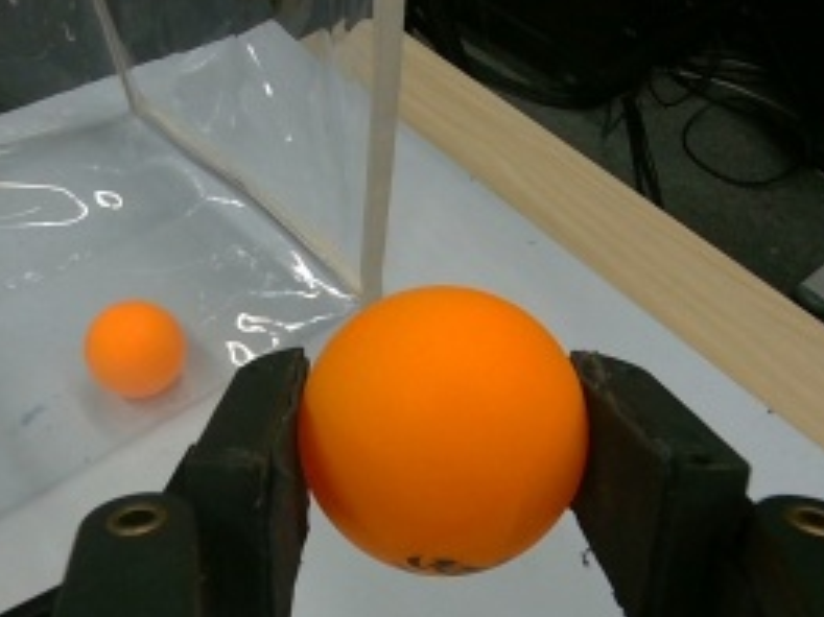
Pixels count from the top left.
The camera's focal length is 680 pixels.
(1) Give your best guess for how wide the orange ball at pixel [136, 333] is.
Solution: Just about 3.8 centimeters.
